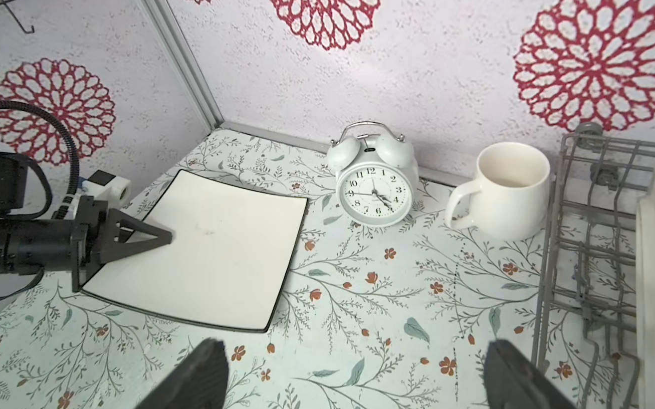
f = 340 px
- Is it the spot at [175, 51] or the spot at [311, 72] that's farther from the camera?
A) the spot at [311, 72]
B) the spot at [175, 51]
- B) the spot at [175, 51]
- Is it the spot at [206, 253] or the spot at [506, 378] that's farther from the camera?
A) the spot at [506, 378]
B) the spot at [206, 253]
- B) the spot at [206, 253]
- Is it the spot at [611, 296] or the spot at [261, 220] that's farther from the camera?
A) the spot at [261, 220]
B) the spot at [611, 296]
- A) the spot at [261, 220]
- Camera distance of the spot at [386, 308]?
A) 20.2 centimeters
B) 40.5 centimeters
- B) 40.5 centimeters
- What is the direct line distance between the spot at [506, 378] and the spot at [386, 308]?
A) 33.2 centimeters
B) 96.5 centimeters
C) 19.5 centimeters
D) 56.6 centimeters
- A) 33.2 centimeters
